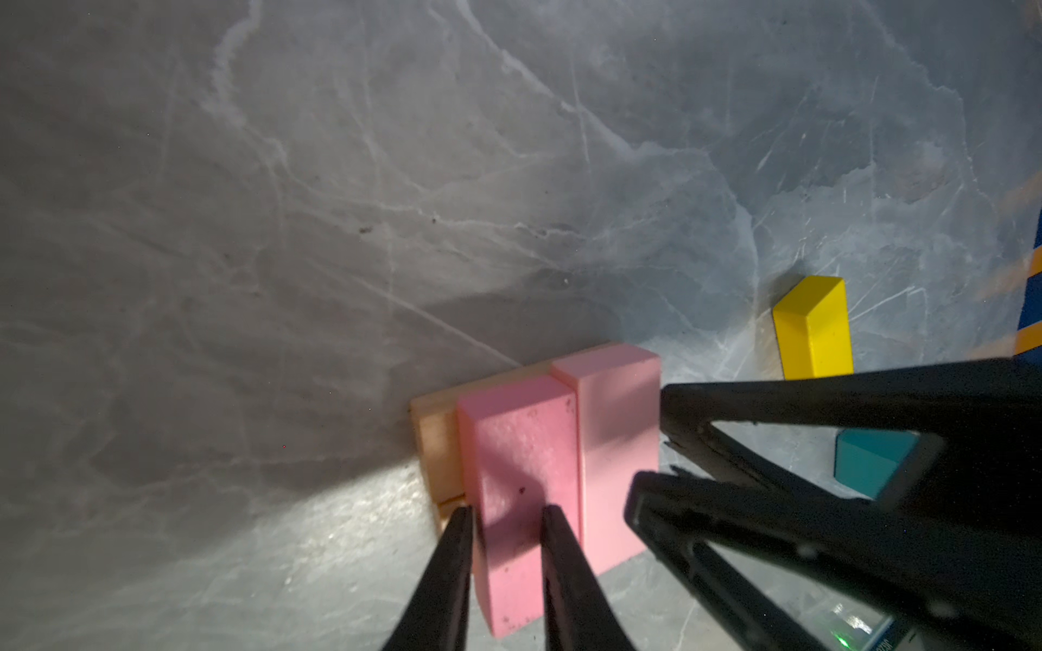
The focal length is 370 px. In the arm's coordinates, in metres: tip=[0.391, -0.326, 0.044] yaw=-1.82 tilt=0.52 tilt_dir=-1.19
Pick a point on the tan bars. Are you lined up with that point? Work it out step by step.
Tan bars: at (437, 445)
Going straight down, the gripper lands at: (504, 530)
Offset right in the picture ≈ -0.013 m
Offset up in the picture ≈ 0.018 m
Picture right, in the arm's axes = (cos(yaw), sin(yaw)) = (cos(-1.82), sin(-1.82)) = (-0.247, -0.969)
Picture up, in the arm's axes = (-sin(yaw), cos(yaw)) = (0.969, -0.247)
Move = offset right × picture right + offset up × picture up = -0.013 × (-0.247, -0.969) + 0.018 × (0.969, -0.247) = (0.021, 0.008) m
New position = tip + move = (0.391, -0.326) + (0.021, 0.008) = (0.412, -0.318) m
Length of the move = √(0.021² + 0.008²) = 0.022 m
Lined up (within 0.02 m)? 0.022 ≥ 0.02, so no
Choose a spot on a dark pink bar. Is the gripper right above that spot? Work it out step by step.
Dark pink bar: at (519, 445)
Going straight down, the gripper lands at: (504, 530)
Offset right in the picture ≈ 0.004 m
Offset up in the picture ≈ 0.023 m
Picture right, in the arm's axes = (cos(yaw), sin(yaw)) = (cos(-1.82), sin(-1.82)) = (-0.247, -0.969)
Picture up, in the arm's axes = (-sin(yaw), cos(yaw)) = (0.969, -0.247)
Move = offset right × picture right + offset up × picture up = 0.004 × (-0.247, -0.969) + 0.023 × (0.969, -0.247) = (0.021, -0.010) m
New position = tip + move = (0.391, -0.326) + (0.021, -0.010) = (0.412, -0.336) m
Length of the move = √(0.021² + (-0.010)²) = 0.023 m
Lined up (within 0.02 m)? 0.023 ≥ 0.02, so no
